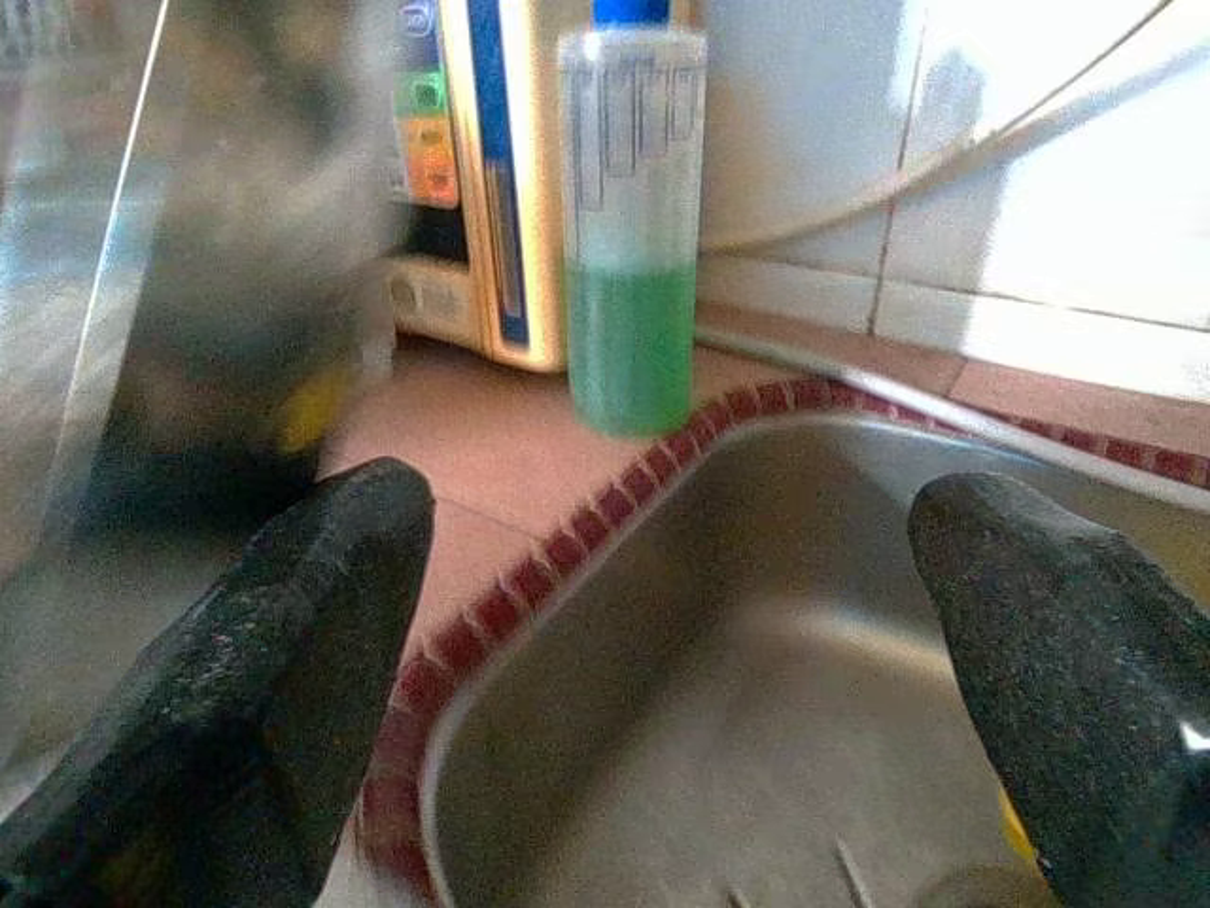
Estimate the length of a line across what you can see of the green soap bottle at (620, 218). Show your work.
Physical span ≈ 5.7 cm
Edges: (564, 218), (698, 218)
Span in pixels = 698 - 564 = 134 px
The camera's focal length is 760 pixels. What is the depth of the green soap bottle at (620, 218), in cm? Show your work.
Distance = focal length * physical span / span in pixels = 760 * 5.7 / 134 = 32.3 cm
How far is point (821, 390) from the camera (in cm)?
41.0
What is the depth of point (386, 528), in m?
0.082
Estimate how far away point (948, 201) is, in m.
0.409
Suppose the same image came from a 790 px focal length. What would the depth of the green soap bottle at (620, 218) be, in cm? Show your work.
Distance = focal length * physical span / span in pixels = 790 * 5.7 / 134 = 33.6 cm
